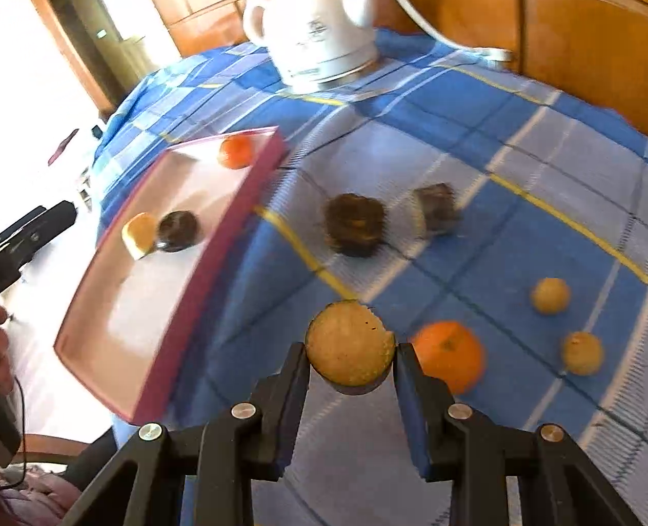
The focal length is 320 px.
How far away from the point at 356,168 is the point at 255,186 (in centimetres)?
9.4

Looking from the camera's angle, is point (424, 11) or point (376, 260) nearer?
point (376, 260)

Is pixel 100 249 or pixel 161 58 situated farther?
pixel 161 58

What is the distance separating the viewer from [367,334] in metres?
0.11

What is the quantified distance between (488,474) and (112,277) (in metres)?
0.39

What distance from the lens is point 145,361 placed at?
0.23 metres

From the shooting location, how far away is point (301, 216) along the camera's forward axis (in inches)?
9.76

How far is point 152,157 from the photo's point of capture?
0.44 metres

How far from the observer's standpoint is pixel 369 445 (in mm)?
155

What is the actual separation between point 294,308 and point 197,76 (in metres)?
0.78

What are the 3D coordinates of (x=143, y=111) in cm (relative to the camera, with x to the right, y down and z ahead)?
(-50.9, -41.8, 69.9)

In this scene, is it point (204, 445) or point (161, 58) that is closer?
point (204, 445)

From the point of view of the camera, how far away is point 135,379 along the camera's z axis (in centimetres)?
22.2

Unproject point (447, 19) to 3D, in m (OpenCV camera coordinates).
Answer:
(0.176, -0.371, 0.344)

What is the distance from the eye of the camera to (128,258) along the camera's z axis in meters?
0.32

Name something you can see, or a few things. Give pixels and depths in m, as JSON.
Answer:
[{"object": "halved fruit", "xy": [350, 348], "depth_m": 0.107}, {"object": "dark fruit", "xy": [179, 230], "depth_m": 0.271}, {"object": "pink-rimmed tray", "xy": [255, 176], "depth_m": 0.282}]

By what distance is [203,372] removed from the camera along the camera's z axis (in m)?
0.19

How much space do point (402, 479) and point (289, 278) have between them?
154 millimetres
